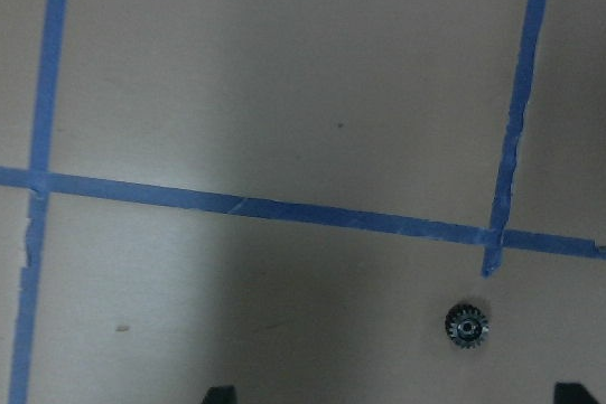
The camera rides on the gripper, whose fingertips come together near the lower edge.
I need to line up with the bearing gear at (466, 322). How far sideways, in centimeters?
Right: 4.9 cm
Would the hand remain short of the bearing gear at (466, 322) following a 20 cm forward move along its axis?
No
